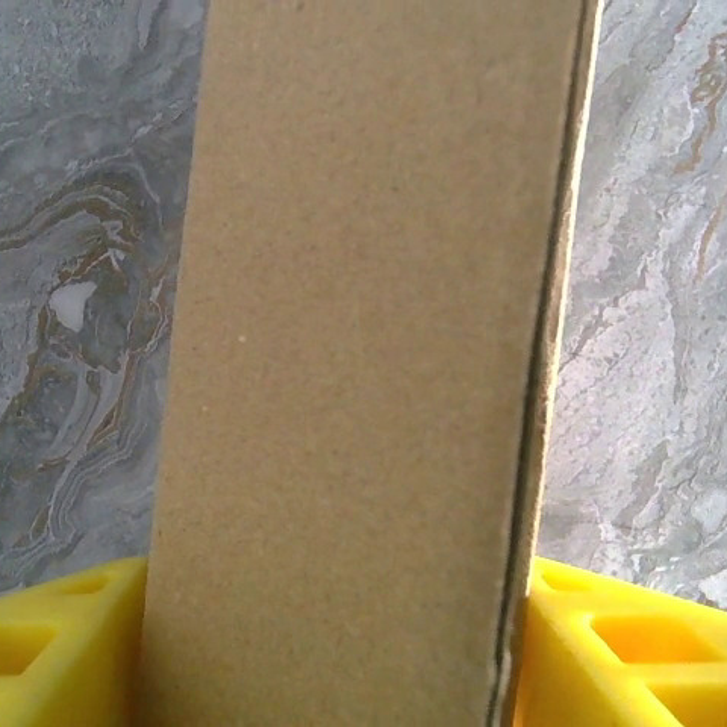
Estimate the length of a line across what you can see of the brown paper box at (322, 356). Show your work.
Physical size: about 4.5 cm
Endpoints: (173, 340), (551, 382)
Apparent size = sqrt((551 - 173)^2 + (382 - 340)^2) = 380 px
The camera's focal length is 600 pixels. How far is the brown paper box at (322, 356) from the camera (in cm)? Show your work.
Distance from the camera = focal length * physical size / apparent size = 600 * 4.5 / 380 = 7.1 cm
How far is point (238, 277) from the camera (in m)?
0.073
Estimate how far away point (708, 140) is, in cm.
21.8
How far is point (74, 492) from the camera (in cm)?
25.0
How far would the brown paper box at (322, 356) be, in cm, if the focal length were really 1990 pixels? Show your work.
Distance from the camera = focal length * physical size / apparent size = 1990 * 4.5 / 380 = 23.6 cm
